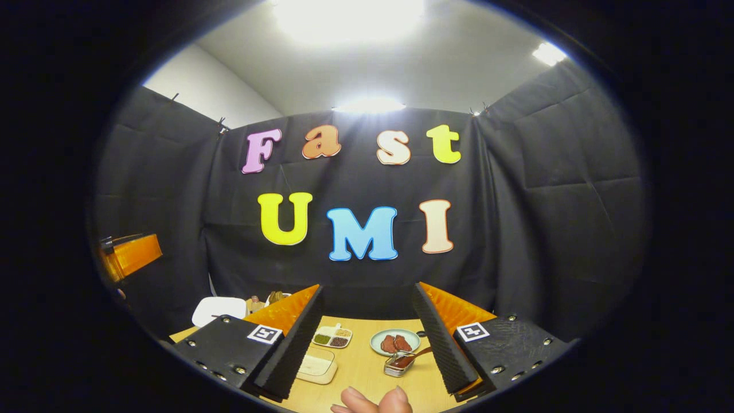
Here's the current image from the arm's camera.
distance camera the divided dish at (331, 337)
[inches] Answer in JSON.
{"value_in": 23.7}
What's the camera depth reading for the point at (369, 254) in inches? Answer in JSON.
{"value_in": 35.8}
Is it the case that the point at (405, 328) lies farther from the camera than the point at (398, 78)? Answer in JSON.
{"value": false}
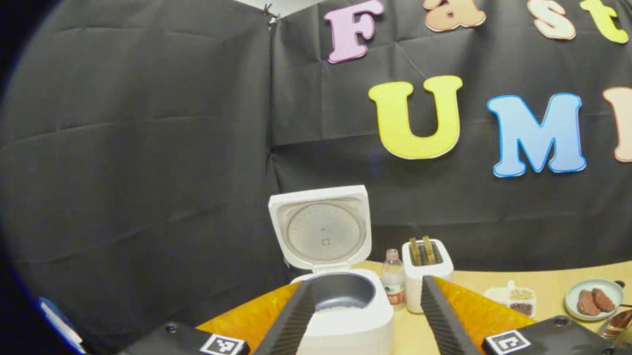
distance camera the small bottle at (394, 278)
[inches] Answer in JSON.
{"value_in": 24.3}
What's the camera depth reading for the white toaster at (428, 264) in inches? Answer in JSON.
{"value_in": 24.3}
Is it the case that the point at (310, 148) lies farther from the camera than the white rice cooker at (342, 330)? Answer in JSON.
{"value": true}
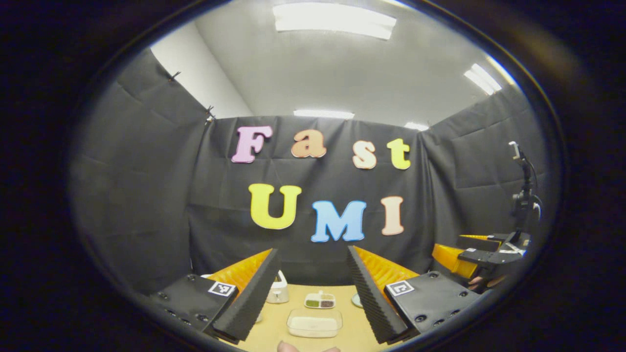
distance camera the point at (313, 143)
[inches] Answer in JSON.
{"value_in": 44.0}
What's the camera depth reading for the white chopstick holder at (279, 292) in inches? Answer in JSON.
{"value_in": 22.4}
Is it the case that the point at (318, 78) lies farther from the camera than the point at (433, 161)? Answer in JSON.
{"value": true}
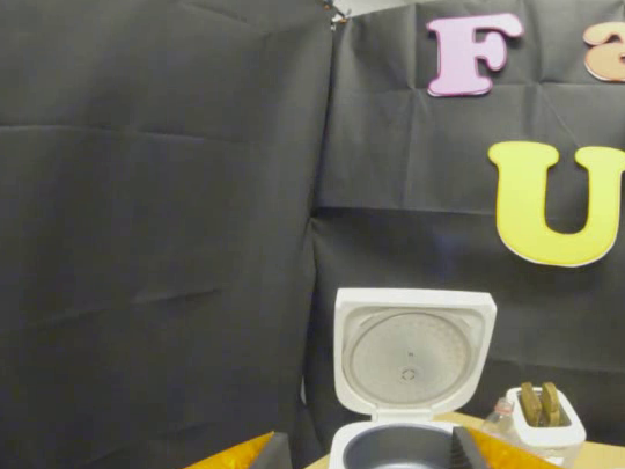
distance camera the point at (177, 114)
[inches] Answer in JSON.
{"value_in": 32.3}
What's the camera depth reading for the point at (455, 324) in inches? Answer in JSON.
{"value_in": 21.1}
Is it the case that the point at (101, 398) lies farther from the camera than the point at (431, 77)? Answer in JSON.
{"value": false}
